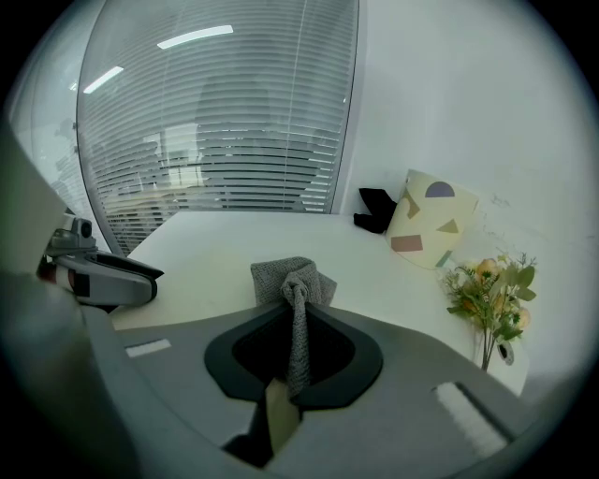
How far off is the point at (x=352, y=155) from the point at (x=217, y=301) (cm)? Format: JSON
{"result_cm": 45.5}

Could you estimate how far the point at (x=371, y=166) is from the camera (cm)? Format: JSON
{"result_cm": 37.4}

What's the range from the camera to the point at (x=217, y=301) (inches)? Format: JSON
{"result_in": 6.6}

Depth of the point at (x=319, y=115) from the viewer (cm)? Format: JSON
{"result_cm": 32.4}

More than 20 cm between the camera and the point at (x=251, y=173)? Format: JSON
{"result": true}

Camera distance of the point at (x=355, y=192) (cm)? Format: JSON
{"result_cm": 41.1}

